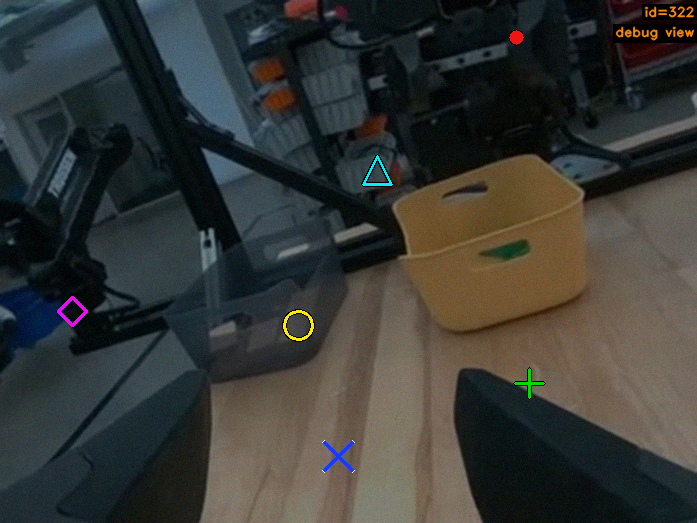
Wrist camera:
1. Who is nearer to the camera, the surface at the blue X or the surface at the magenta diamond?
The surface at the blue X is closer to the camera.
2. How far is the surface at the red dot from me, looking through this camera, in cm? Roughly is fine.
44 centimetres.
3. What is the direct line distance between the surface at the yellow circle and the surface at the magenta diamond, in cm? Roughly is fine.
They're about 42 centimetres apart.
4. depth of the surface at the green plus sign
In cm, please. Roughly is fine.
Its depth is about 42 centimetres.
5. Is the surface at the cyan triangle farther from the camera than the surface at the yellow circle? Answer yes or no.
Yes.
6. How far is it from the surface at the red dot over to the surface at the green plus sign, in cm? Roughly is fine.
That's roughly 23 centimetres.
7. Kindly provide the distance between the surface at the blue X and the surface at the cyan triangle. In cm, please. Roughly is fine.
Looks like 247 centimetres.
